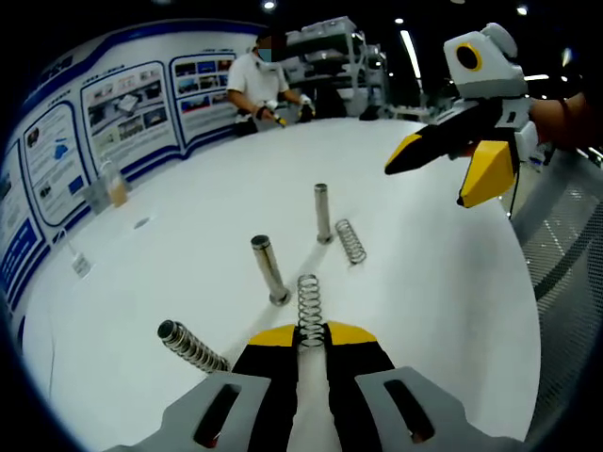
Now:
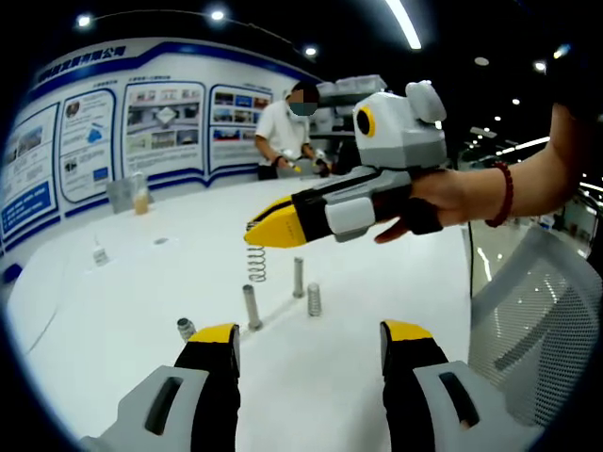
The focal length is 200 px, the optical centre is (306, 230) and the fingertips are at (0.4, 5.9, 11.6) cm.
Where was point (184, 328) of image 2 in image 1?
[169, 339]
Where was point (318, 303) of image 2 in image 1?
[359, 244]
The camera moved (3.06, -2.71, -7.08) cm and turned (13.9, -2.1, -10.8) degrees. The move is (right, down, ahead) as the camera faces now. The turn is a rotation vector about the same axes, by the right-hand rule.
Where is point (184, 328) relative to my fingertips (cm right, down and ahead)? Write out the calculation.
Match in image 1: (169, 339)
Lens distortion: large, but it mostly cancels out here
With the camera's turn undone = (169, 339) rotated by (-13.9, 2.1, 10.8) degrees = (133, 375)
Disparity in x = 133 − 184 = -51 px
Pixels from centre = 133 − 306 = -173 px
Depth = (focal length × move right − pixels from centre × move ahead) / disparity = (200 × 3.06 − (-173) × (-7.08)) / (-51) = (612 − 1224.84) / (-51) = -612.84 / (-51) = 12.0 cm
Right of the camera ≈ -9.5 cm
Down from the camera ≈ 7.6 cm
From the fingertips = (right, down, depth) − fingertips = (-9.5, 7.6, 12.0) − (0.4, 5.9, 11.6) = (-9.9, 1.7, 0.4) cm
Would closing now pinch that exact spot? no
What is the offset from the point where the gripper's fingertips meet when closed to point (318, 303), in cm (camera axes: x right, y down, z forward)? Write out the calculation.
Match in image 1: (359, 244)
Lens distortion: small
With the camera's turn undone = (359, 244) rotated by (-13.9, 2.1, 10.8) degrees = (361, 306)
Disparity in x = 361 − 318 = 43 px
Pixels from centre = 361 − 306 = 55 px
Depth = (focal length × move right − pixels from centre × move ahead) / disparity = (200 × 3.06 − 55 × (-7.08)) / 43 = (612 − (-389.4)) / 43 = 1001.4 / 43 = 23.3 cm
Right of the camera ≈ 1.5 cm
Down from the camera ≈ 8.9 cm
From the fingertips = (right, down, depth) − fingertips = (1.5, 8.9, 23.3) − (0.4, 5.9, 11.6) = (1.1, 3.0, 11.7) cm
Would closing now pinch that exact spot? no
